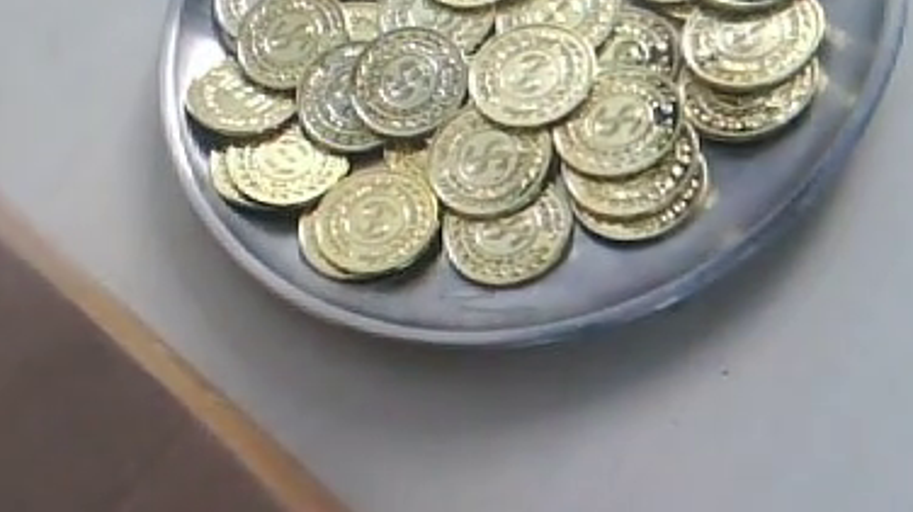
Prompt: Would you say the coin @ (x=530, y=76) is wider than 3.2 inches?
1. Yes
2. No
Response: 2

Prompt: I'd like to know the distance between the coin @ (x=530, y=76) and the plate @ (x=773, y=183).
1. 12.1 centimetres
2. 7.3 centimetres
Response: 2

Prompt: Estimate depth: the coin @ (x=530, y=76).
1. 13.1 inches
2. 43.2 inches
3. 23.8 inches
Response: 1

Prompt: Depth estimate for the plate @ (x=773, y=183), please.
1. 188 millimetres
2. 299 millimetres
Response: 2

